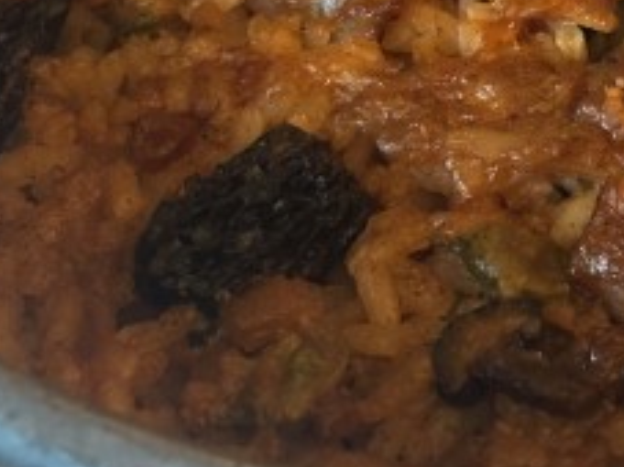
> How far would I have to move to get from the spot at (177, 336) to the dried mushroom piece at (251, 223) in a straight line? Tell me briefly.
roughly 16 millimetres
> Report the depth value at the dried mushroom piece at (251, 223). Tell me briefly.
Its depth is about 293 millimetres.
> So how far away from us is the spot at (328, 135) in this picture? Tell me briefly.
It's roughly 310 millimetres from the lens.
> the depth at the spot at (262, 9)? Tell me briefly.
328 millimetres, roughly.
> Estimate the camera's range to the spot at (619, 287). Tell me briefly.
293 millimetres, roughly.
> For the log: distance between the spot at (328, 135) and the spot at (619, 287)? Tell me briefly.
roughly 44 millimetres
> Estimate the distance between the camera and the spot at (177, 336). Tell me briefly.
The camera is 289 millimetres from the spot at (177, 336).
